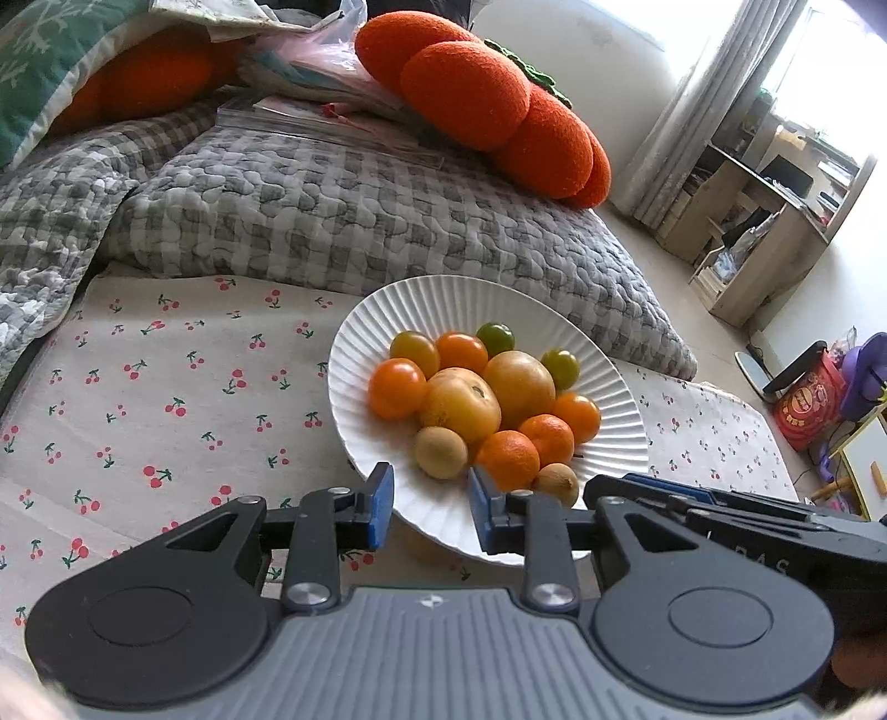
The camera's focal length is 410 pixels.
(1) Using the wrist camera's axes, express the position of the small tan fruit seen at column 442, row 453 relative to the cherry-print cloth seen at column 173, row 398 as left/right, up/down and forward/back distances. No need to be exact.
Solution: right 0.16 m, down 0.03 m, back 0.01 m
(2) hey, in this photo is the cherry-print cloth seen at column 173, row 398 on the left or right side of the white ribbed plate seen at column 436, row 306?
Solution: left
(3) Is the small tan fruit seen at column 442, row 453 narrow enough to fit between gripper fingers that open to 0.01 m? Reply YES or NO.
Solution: NO
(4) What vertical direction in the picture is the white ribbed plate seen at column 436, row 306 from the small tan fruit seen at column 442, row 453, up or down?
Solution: up
